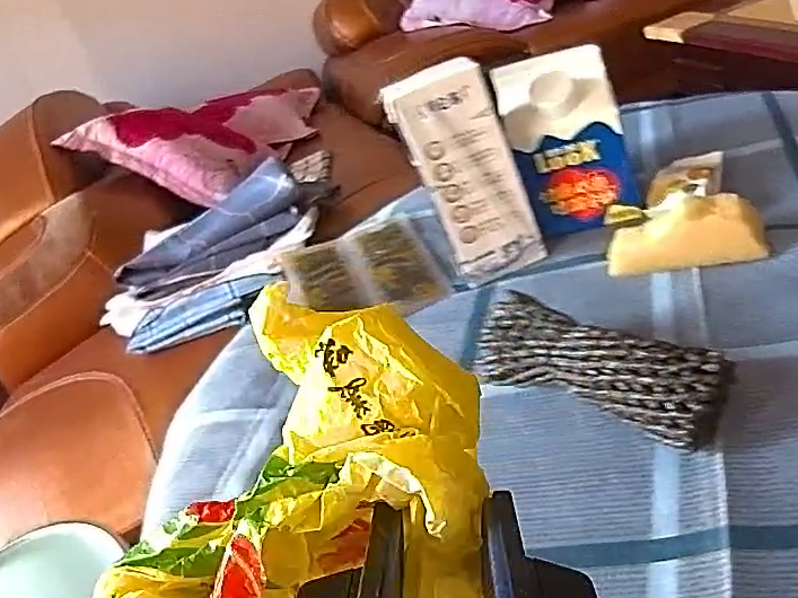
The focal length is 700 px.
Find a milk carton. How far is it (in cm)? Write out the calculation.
Location: (557, 105)
Edges: (515, 154), (621, 128)
Apparent size = sqrt((621 - 515)^2 + (154 - 128)^2) = 109 px
Physical size: about 6.7 cm
Distance from the camera = focal length * physical size / apparent size = 700 * 6.7 / 109 = 43.0 cm
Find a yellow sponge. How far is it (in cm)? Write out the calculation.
Location: (689, 232)
Edges: (680, 197), (689, 268)
Apparent size = sqrt((689 - 680)^2 + (268 - 197)^2) = 72 px
Physical size: about 3.9 cm
Distance from the camera = focal length * physical size / apparent size = 700 * 3.9 / 72 = 37.9 cm
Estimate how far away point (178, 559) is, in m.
0.139
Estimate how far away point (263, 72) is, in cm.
257.5
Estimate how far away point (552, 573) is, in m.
0.094
